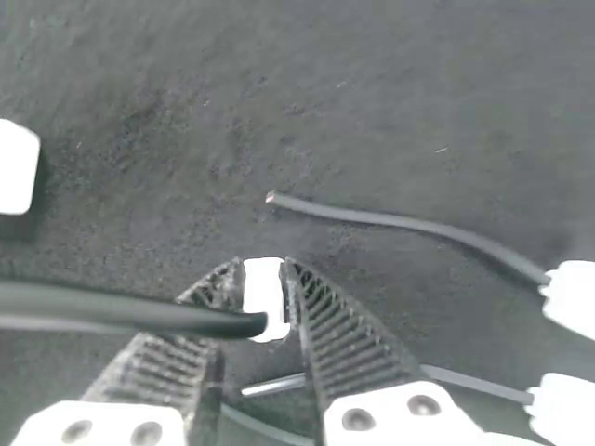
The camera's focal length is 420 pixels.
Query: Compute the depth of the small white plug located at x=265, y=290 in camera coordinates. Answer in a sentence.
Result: The estimated depth of the small white plug located at x=265, y=290 from the camera is 4.7 inches.
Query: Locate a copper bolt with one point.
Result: I can't answer that: there isn't a copper bolt in the photo.
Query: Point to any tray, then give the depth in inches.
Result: I don't see the tray anywhere in the frame.
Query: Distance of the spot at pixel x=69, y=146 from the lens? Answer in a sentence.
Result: The spot at pixel x=69, y=146 appears at a camera distance of 6.3 inches.
